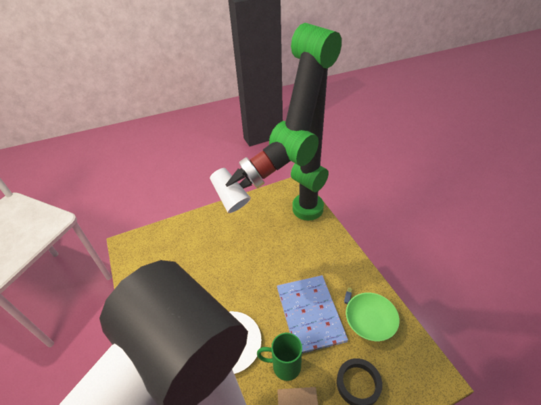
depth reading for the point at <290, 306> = 0.982 m
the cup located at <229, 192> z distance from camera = 0.841 m
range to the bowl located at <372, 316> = 0.959 m
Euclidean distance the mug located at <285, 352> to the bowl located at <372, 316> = 0.253 m
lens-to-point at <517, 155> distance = 2.422 m
